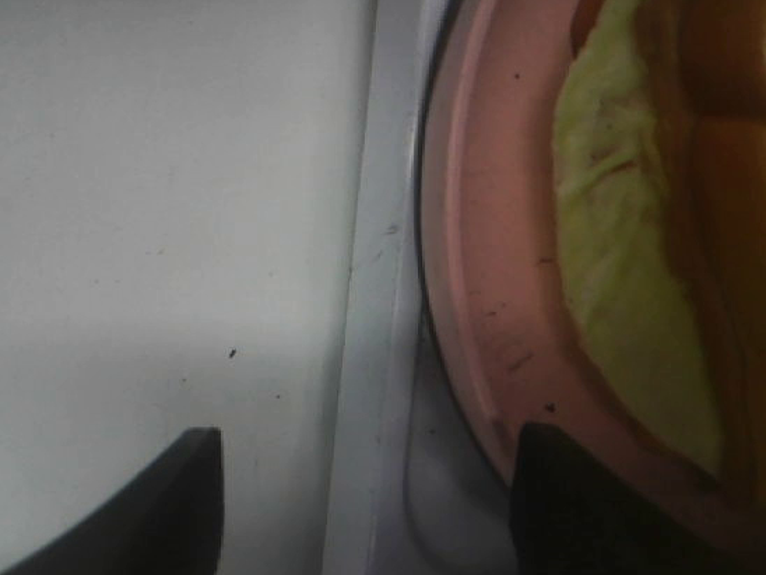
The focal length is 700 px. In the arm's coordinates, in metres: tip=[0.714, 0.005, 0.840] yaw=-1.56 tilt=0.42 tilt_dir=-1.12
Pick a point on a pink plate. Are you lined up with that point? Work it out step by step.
Pink plate: pixel (519, 371)
Spot straight below the gripper: (236, 340)
Offset right in the image ≈ 0.056 m
Offset up in the image ≈ 0.002 m
Image right, in the arm's axes = (cos(yaw), sin(yaw)) = (cos(-1.56), sin(-1.56)) = (0.011, -1.000)
Image up, in the arm's axes = (-sin(yaw), cos(yaw)) = (1.000, 0.011)
Move = offset right × image right + offset up × image up = 0.056 × (0.011, -1.000) + 0.002 × (1.000, 0.011) = (0.003, -0.056) m
Target = tip + move = (0.714, 0.005) + (0.003, -0.056) = (0.717, -0.051) m
Length of the move = √(0.003² + (-0.056)²) = 0.056 m
Lined up (within 0.02 m)? 0.056 ≥ 0.02, so no
